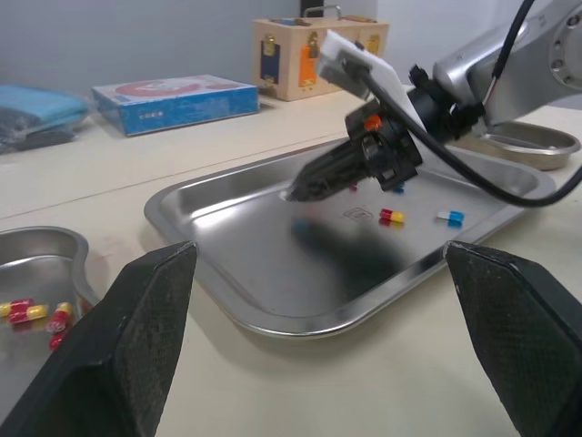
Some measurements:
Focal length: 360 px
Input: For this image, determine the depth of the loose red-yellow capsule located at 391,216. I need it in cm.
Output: Maybe 28.9 cm.
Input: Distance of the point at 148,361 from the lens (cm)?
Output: Around 6.7 cm.
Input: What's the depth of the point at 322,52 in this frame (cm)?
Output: It's 22.9 cm away.
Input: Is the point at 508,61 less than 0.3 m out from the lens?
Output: Yes
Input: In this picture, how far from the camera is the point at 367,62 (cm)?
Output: The depth is 21.9 cm.
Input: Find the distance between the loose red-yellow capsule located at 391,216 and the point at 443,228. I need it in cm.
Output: Around 4.0 cm, point to point.
